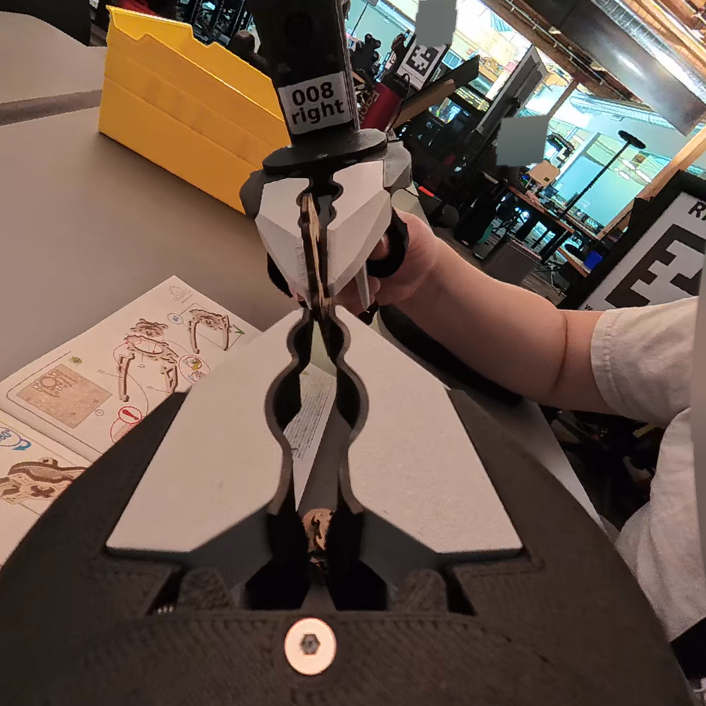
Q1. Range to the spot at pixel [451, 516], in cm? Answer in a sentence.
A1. The distance between the lens and the spot at pixel [451, 516] is 7.1 cm.

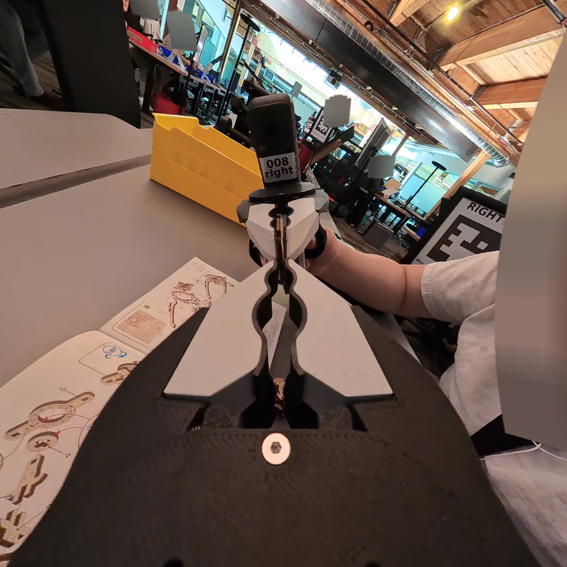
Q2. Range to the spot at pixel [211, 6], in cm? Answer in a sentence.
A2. The distance between the lens and the spot at pixel [211, 6] is 460.5 cm.

